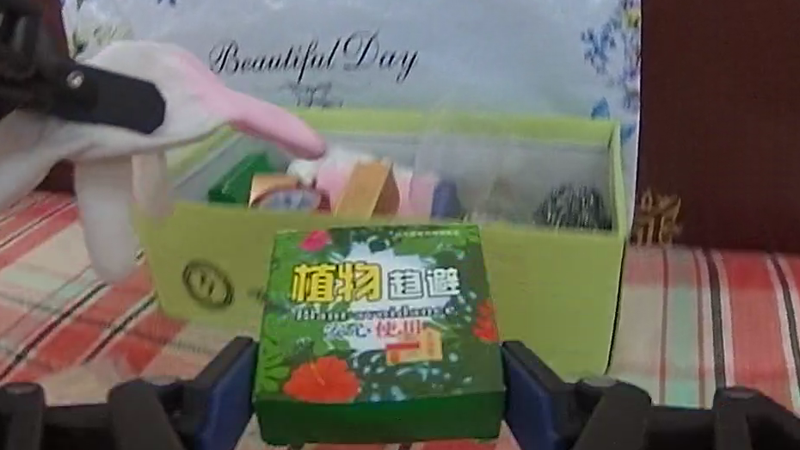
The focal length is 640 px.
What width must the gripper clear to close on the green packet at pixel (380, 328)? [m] 0.051 m
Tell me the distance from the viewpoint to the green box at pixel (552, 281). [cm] Roughly 29.4 cm from the viewpoint.
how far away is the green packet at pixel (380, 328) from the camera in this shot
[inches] It's 5.4 in away.
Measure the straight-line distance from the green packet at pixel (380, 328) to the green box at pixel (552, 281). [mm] Approximately 178 mm.
